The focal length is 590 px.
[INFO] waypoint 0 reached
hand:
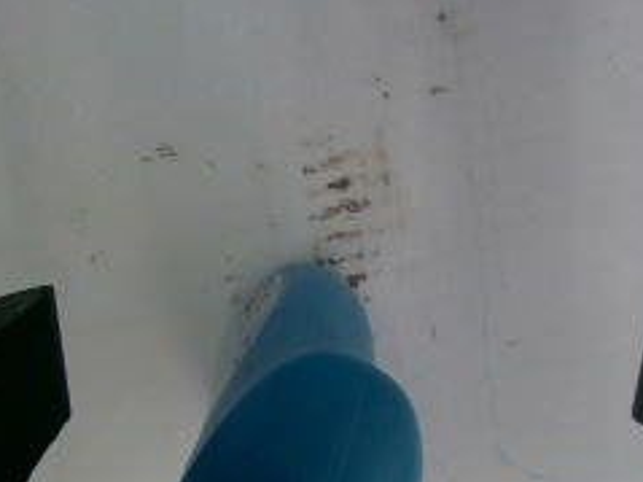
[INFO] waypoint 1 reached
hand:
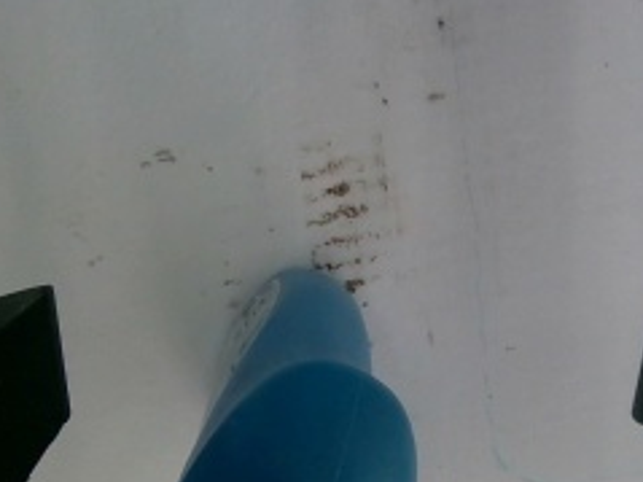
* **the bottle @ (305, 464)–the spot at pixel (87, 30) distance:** 22.4cm
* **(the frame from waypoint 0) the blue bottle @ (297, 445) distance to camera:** 11.5cm
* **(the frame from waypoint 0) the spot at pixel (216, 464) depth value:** 11.6cm
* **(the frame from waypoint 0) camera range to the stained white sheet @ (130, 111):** 26.3cm
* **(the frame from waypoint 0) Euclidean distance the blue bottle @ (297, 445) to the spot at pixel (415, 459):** 3.1cm
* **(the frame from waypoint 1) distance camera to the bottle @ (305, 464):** 11.4cm
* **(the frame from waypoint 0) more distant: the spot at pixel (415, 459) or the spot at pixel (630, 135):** The spot at pixel (630, 135)
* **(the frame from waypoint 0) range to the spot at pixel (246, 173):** 26.9cm
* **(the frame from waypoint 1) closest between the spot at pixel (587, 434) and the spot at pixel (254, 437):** The spot at pixel (254, 437)
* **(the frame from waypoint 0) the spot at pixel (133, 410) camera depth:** 27.7cm
